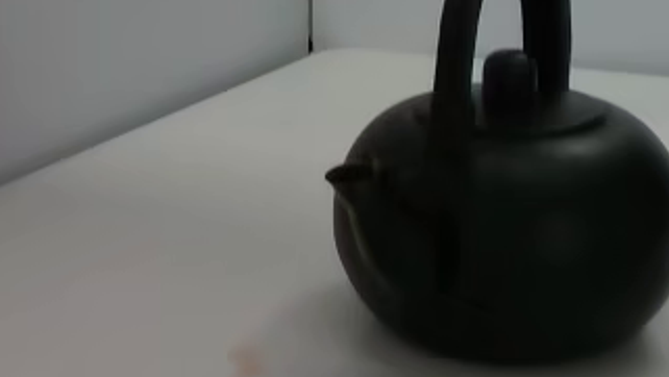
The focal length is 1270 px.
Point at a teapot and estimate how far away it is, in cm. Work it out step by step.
Location: (513, 209)
Edge pixels: (341, 255), (612, 104)
Apparent size = sqrt((612 - 341)^2 + (255 - 104)^2) = 310 px
Physical size: about 11.7 cm
Depth = focal length * physical size / apparent size = 1270 * 11.7 / 310 = 47.9 cm
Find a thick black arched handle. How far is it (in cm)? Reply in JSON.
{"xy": [547, 1], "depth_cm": 50.6}
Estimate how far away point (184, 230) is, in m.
0.620
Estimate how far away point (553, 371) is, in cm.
46.3
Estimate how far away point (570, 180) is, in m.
0.446
